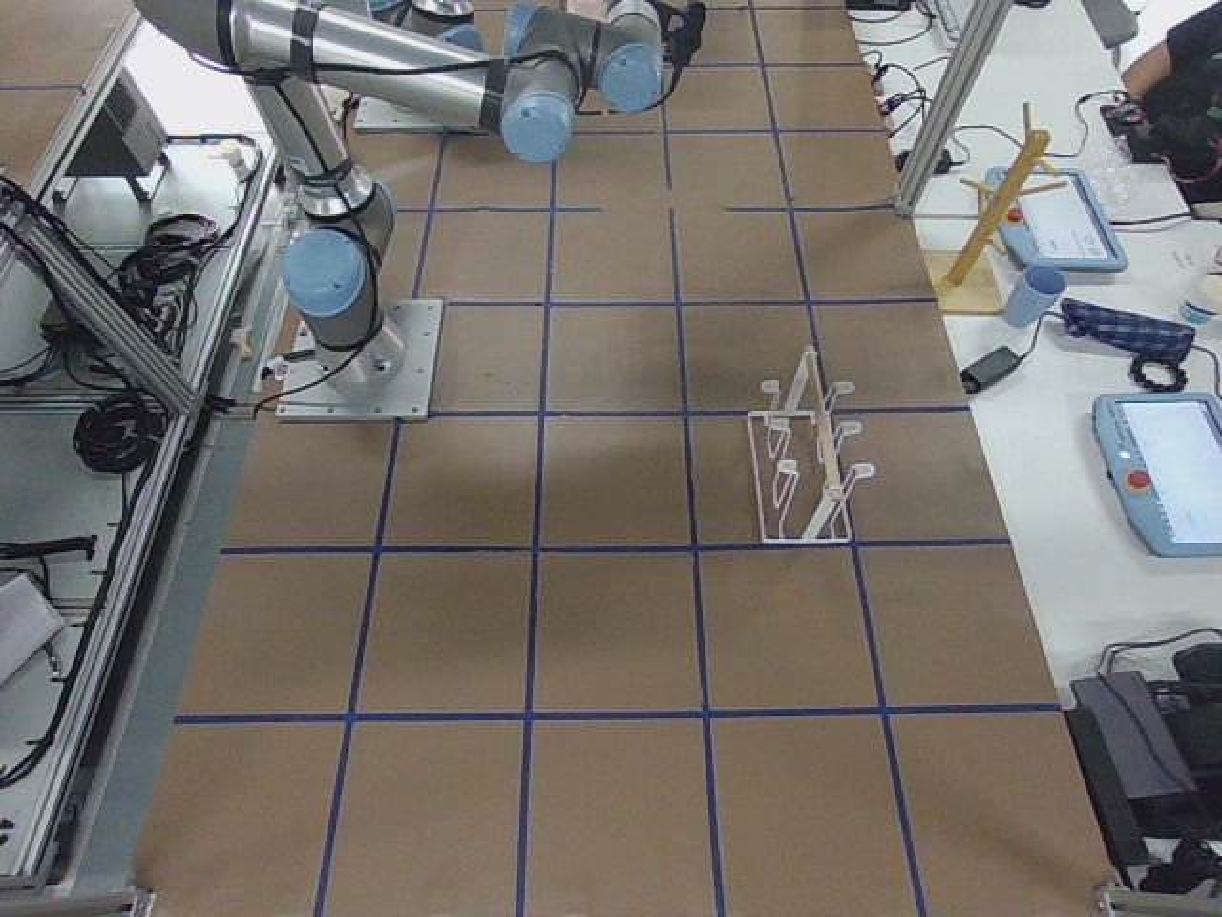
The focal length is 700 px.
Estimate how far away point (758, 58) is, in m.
1.679
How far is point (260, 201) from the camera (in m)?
2.391
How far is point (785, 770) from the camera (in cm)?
91.0
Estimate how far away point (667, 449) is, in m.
1.147
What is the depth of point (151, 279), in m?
2.163
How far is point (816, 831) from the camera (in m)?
0.875
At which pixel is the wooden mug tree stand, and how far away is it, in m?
(969, 285), 1.396 m
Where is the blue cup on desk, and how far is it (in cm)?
(1039, 285), 130.9 cm
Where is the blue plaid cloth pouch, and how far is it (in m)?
(1112, 329), 1.306 m
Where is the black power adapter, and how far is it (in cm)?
(1005, 360), 130.0 cm
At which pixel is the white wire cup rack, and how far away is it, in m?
(802, 484), 1.109 m
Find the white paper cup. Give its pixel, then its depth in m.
(1198, 314), 1.327 m
